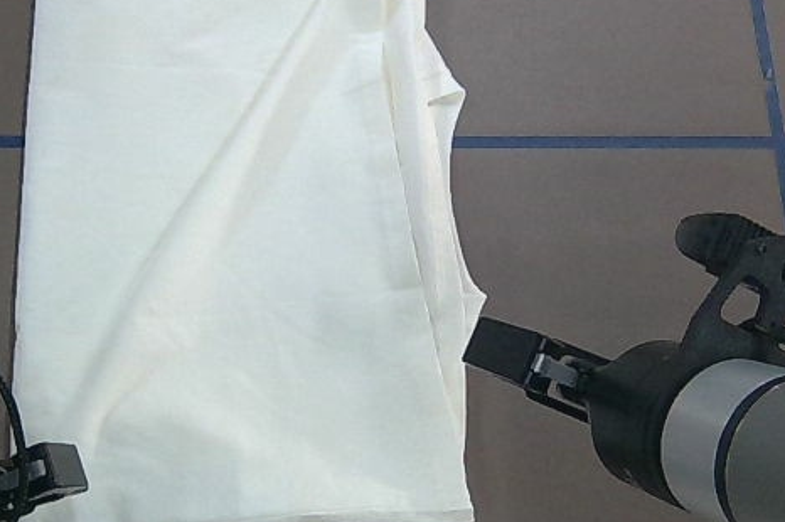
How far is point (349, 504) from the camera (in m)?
0.781
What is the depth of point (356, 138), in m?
0.896
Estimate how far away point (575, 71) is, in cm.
92.6
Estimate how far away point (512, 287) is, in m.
0.858
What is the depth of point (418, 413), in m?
0.809
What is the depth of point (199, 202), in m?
0.854
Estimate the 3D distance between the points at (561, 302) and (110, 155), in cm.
34.9
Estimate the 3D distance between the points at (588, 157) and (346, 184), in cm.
18.8
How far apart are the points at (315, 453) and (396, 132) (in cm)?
25.9
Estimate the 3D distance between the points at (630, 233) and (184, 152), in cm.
33.8
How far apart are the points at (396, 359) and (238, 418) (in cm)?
11.9
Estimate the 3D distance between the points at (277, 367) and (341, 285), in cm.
7.8
